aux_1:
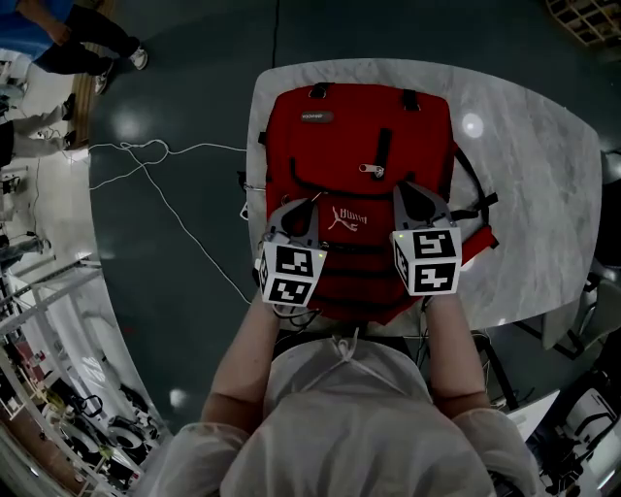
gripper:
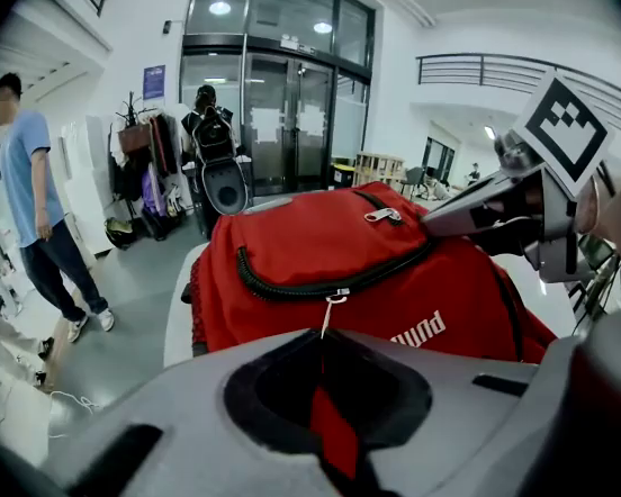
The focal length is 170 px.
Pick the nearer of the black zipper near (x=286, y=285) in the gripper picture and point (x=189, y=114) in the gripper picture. black zipper near (x=286, y=285) in the gripper picture
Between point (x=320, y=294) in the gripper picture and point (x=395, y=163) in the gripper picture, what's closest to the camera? point (x=320, y=294) in the gripper picture
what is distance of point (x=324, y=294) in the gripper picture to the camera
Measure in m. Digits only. 0.117
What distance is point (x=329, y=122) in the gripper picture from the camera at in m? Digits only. 2.818
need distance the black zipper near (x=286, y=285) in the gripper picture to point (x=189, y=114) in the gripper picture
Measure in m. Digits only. 1.715
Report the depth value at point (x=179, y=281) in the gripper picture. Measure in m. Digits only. 0.223
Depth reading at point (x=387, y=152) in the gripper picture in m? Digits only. 3.423
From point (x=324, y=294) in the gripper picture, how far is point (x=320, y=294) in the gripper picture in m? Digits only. 0.003
